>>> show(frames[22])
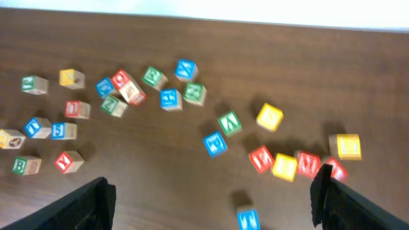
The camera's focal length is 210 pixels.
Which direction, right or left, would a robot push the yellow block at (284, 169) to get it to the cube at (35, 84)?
left
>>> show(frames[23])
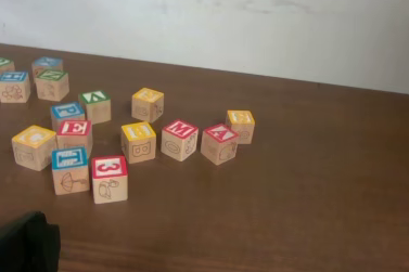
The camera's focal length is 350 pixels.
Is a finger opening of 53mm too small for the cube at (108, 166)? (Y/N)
N
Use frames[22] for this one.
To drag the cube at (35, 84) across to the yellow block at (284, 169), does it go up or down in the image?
down
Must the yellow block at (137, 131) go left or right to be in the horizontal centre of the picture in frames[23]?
right
